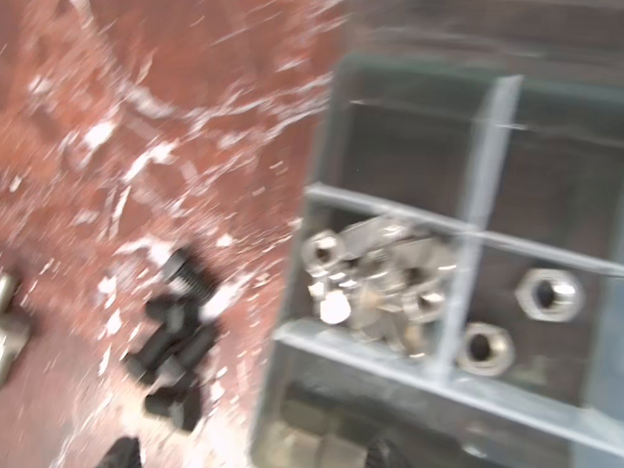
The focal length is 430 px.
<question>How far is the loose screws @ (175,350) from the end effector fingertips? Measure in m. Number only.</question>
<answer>0.176</answer>
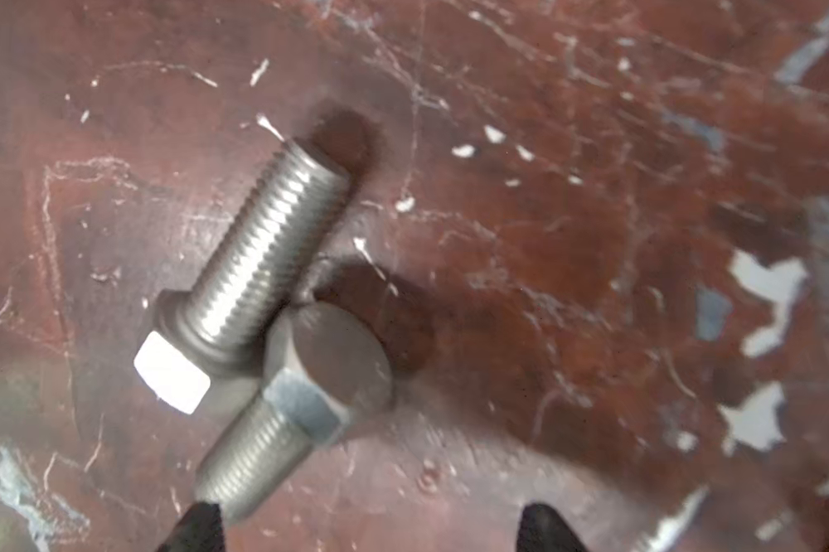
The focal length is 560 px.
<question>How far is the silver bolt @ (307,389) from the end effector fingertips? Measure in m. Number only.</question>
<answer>0.024</answer>
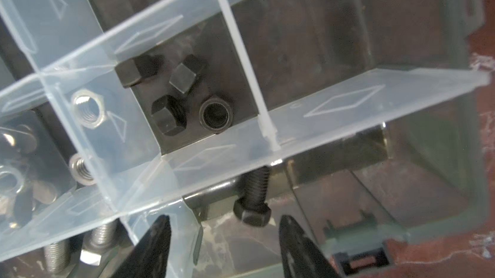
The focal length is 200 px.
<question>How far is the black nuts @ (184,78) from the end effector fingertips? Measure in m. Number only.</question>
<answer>0.071</answer>
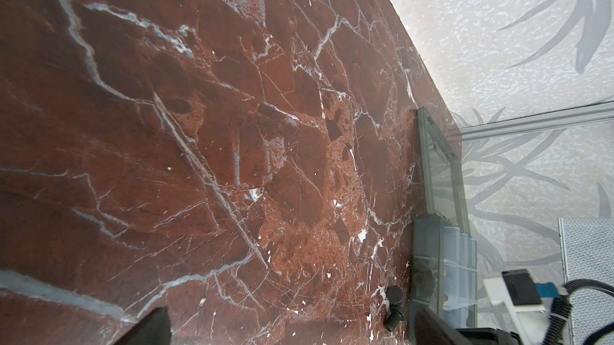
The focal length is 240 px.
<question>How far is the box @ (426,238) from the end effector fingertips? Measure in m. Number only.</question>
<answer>0.390</answer>
